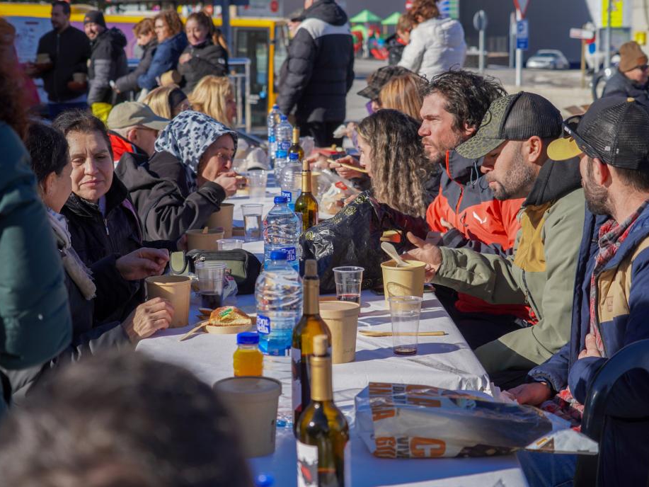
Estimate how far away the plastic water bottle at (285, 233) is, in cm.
356.6
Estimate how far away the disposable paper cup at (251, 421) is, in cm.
171.8
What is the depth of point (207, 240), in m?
3.758
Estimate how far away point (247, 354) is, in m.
2.041
